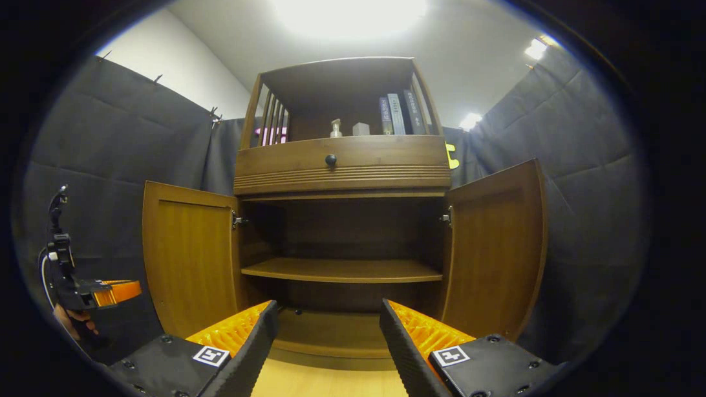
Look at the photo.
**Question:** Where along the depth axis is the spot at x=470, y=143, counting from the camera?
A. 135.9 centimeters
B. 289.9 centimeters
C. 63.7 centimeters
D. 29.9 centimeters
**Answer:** A

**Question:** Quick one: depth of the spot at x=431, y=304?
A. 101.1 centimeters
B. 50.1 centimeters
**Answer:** B

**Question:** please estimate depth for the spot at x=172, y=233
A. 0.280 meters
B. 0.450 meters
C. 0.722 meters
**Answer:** A

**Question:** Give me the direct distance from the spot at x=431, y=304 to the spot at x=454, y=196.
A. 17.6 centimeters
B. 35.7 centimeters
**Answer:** B

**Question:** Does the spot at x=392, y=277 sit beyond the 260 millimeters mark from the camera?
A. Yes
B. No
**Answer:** A

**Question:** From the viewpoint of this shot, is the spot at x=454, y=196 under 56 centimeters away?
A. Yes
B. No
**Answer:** A

